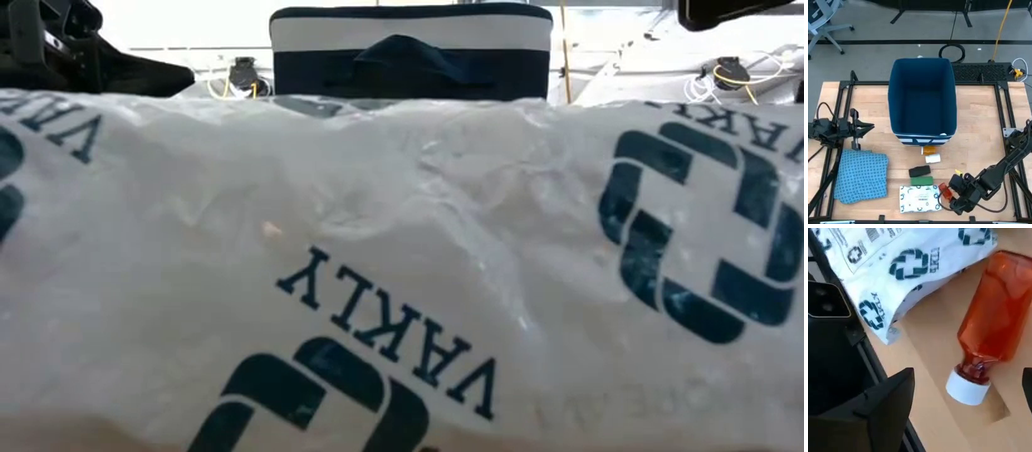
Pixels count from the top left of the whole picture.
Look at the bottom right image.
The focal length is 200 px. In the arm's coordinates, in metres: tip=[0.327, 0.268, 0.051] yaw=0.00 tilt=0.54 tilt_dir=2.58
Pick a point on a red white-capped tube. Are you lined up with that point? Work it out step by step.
Red white-capped tube: pixel (998, 321)
Going straight down, the gripper lands at: (982, 366)
Error right in the image ≈ 0.010 m
Error up in the image ≈ 0.029 m
Image right, in the arm's axes = (cos(yaw), sin(yaw)) = (cos(0.00), sin(0.00)) = (1.000, 0.000)
Image up, in the arm's axes = (-sin(yaw), cos(yaw)) = (0.000, 1.000)
Move = error right × image right + error up × image up = 0.010 × (1.000, 0.000) + 0.029 × (0.000, 1.000) = (0.010, 0.029) m
Target = tip + move = (0.327, 0.268) + (0.010, 0.029) = (0.337, 0.297) m
Length of the move = √(0.010² + 0.029²) = 0.031 m
Lined up (within 0.02 m)? 0.031 ≥ 0.02, so no
